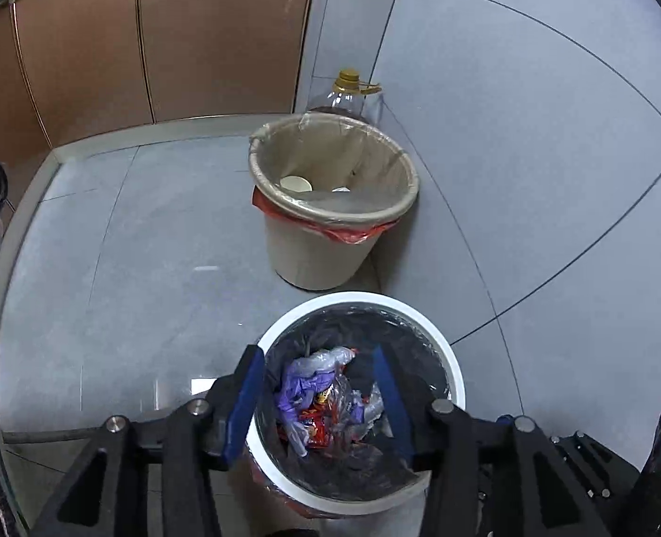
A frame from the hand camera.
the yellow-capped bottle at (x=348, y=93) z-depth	514 mm
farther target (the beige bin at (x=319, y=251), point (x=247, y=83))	point (x=247, y=83)
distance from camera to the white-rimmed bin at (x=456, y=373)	297 mm
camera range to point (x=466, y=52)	281 mm
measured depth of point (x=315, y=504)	202 mm
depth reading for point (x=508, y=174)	272 mm
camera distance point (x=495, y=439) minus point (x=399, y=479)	-186 mm
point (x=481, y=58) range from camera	261 mm
